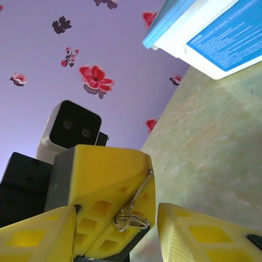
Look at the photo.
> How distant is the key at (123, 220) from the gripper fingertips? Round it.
It measures 1 centimetre.
